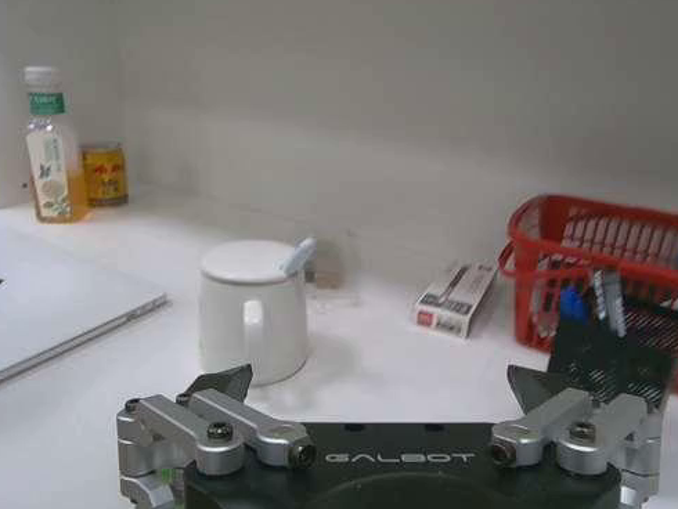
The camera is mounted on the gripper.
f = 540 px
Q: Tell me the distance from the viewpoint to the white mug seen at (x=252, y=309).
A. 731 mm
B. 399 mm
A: B
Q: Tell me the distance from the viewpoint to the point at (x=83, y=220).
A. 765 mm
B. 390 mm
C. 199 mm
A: A
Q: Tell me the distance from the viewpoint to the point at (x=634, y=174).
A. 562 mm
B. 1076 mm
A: A
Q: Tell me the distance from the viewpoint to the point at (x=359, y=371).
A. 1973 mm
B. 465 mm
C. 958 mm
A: B
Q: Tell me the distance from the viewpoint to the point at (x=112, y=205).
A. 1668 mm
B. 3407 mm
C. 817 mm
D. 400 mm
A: C
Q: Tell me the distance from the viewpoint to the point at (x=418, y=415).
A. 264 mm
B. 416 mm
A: B
